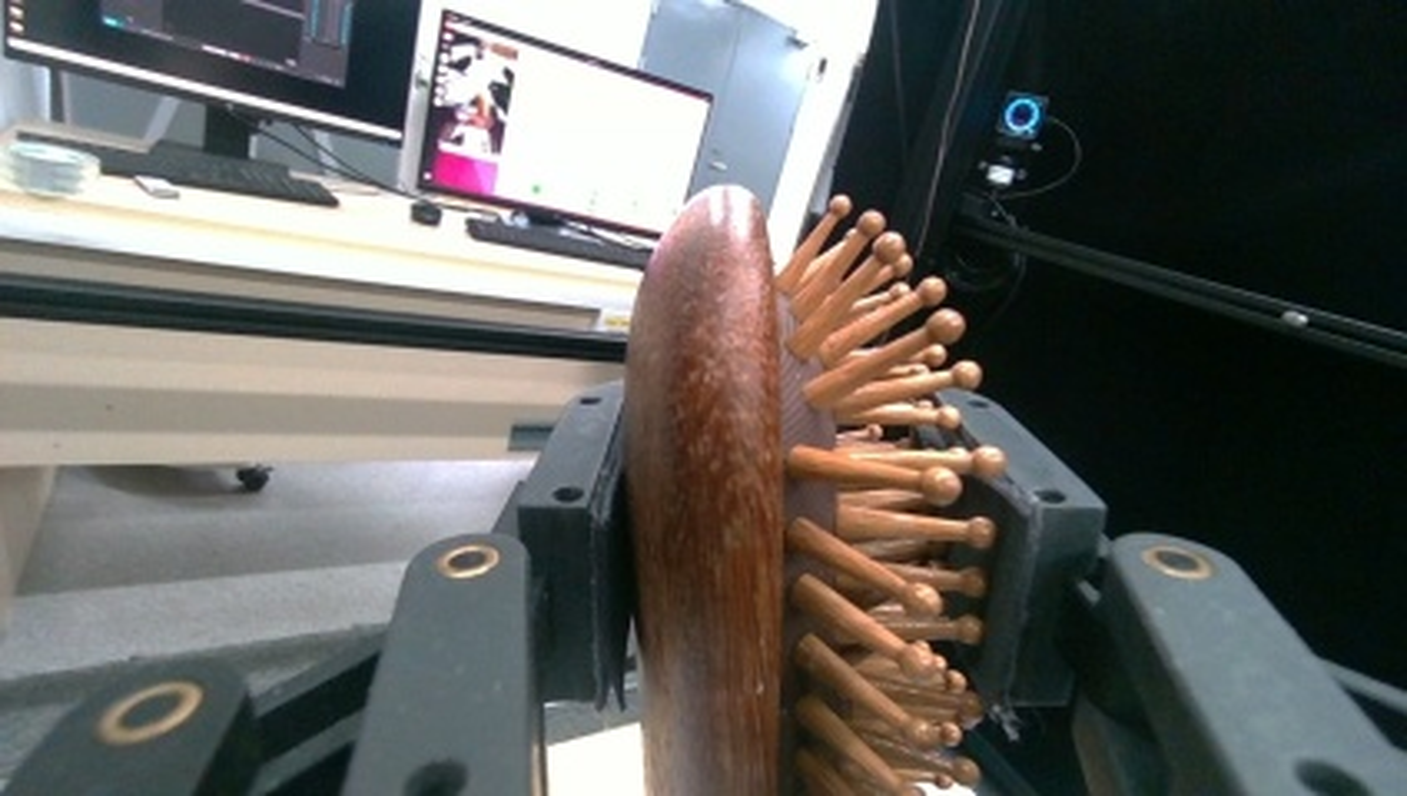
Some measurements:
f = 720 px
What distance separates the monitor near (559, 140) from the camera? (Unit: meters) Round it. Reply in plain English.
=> The depth of the monitor near (559, 140) is 1.60 meters.
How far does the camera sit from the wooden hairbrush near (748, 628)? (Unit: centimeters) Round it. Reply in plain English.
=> The wooden hairbrush near (748, 628) has a depth from the camera of 7 centimeters.
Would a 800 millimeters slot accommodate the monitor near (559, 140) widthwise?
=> yes
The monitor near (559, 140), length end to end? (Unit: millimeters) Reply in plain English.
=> The true length of the monitor near (559, 140), not its pixel size, is 593 millimeters.
